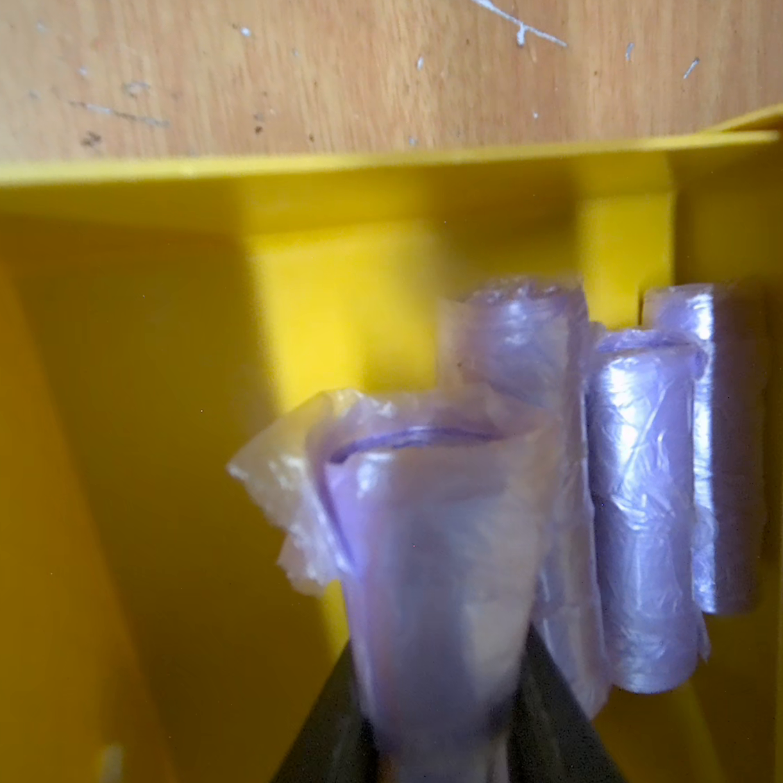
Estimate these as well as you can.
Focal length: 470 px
Operator: So is the lilac roll at pixel (716, 315) left of the fingers, or right of them?
Robot: right
Operator: How far forward must the end effector still travel before its fingertips draw even with the lilac roll at pixel (716, 315) (inches)?
Robot: 2.7 inches
Operator: Up or down relative to the camera picture to get the arm pointing at the lilac roll at pixel (716, 315)?
Robot: up
